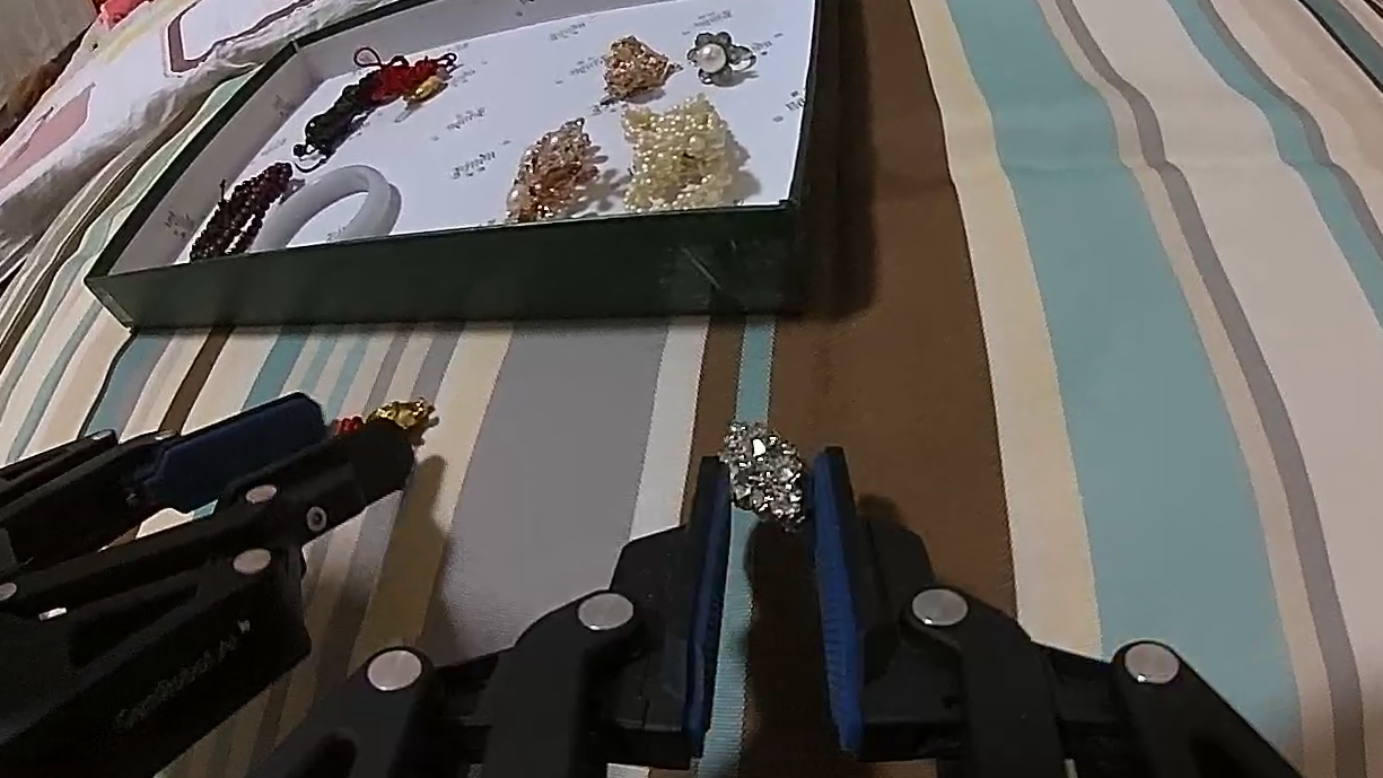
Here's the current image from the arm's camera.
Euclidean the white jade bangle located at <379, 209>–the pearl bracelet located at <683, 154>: 124 mm
